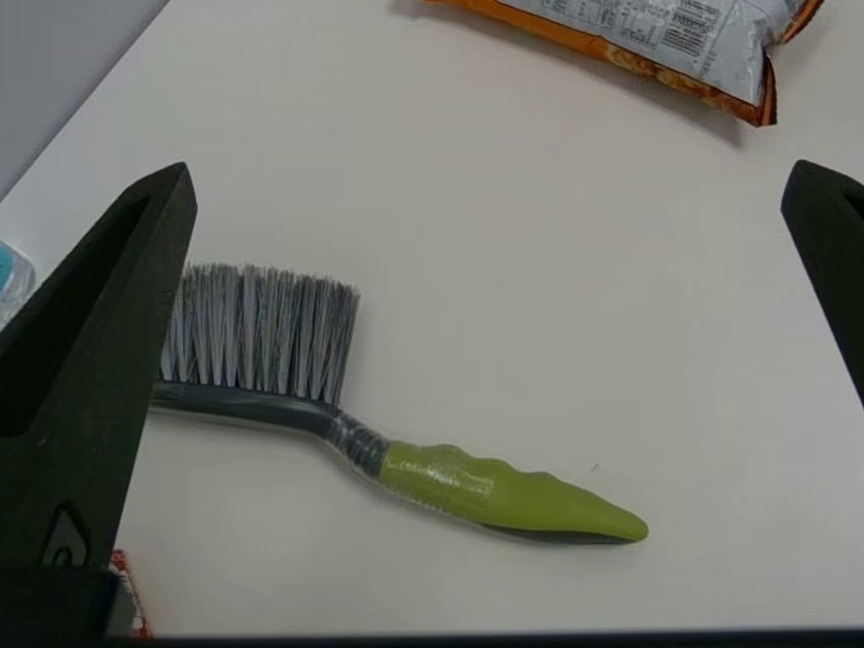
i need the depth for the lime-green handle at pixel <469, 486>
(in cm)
The depth is 33.7 centimetres.
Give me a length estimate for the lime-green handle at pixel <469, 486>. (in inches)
Best guess, 4.4 inches.
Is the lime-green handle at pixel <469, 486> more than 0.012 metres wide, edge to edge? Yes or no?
Yes
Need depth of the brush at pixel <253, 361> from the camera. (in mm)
363 millimetres or so.
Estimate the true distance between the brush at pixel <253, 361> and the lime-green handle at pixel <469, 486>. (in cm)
roughly 11.4 centimetres
